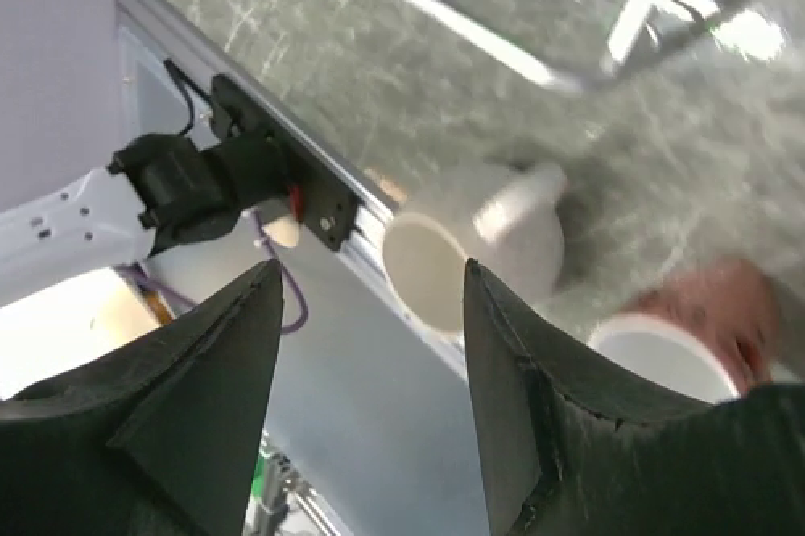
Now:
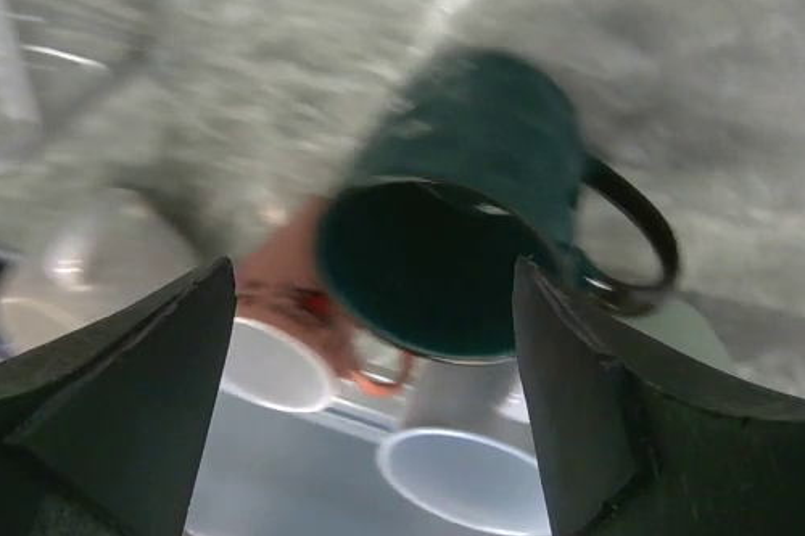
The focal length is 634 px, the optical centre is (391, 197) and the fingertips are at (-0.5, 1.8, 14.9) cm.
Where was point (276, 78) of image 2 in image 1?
[788, 133]
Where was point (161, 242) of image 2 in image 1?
[553, 230]
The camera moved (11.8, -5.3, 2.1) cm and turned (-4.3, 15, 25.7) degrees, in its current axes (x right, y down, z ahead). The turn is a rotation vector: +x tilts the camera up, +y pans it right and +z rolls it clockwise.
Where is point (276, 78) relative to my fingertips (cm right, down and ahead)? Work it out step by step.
In image 1: (788, 133)
Lens distortion: small
With the camera's turn undone = (788, 133) rotated by (4.3, -15, -25.7) degrees = (527, -22)
Shift in x = 527 - 276 = 251 px
Pixels from centre = 527 - 391 = 136 px
Depth = (focal length * move right - pixels from centre * move ahead) / shift = (634 * 11.8 - 136 * 2.1) / 251 = (7481.2 - 285.6) / 251 = 7195.6 / 251 = 28.7 cm
Right of the camera = (x - centre x) * depth / focal length = (276 - 391) * 28.7 / 634 = -5.2 cm
Down from the camera = (y - centre y) * depth / focal length = (78 - 197) * 28.7 / 634 = -5.4 cm
From the fingertips = (right, down, depth) - fingertips = (-5.2, -5.4, 28.7) - (-0.5, 1.8, 14.9) = (-4.7, -7.2, 13.8) cm
Between the fingers? no
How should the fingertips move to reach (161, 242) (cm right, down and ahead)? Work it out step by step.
In image 1: (553, 230)
Lens distortion: small
With the camera's turn undone = (553, 230) rotated by (4.3, -15, -25.7) degrees = (377, 148)
Shift in x = 377 - 161 = 216 px
Pixels from centre = 377 - 391 = -14 px
Depth = (focal length * move right - pixels from centre * move ahead) / shift = (634 * 11.8 - (-14) * 2.1) / 216 = (7481.2 - (-29.4)) / 216 = 7510.6 / 216 = 34.8 cm
Right of the camera = (x - centre x) * depth / focal length = (161 - 391) * 34.8 / 634 = -12.6 cm
Down from the camera = (y - centre y) * depth / focal length = (242 - 197) * 34.8 / 634 = 2.5 cm
From the fingertips = (right, down, depth) - fingertips = (-12.6, 2.5, 34.8) - (-0.5, 1.8, 14.9) = (-12.1, 0.7, 19.9) cm
Between the fingers? no
